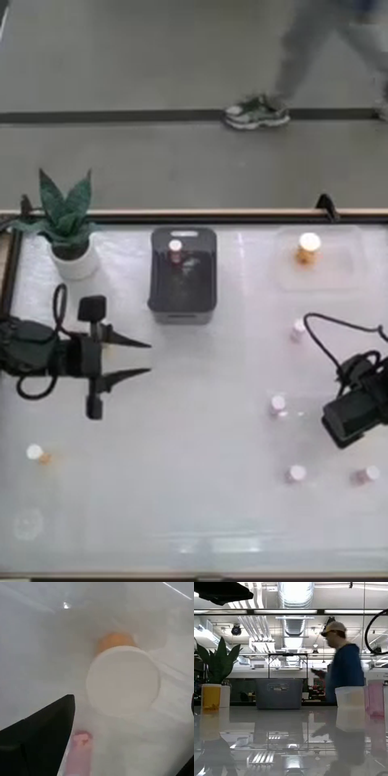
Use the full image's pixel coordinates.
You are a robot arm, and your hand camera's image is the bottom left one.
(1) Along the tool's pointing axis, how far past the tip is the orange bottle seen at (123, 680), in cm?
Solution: About 0.6 centimeters.
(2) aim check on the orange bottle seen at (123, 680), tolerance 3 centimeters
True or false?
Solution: True.
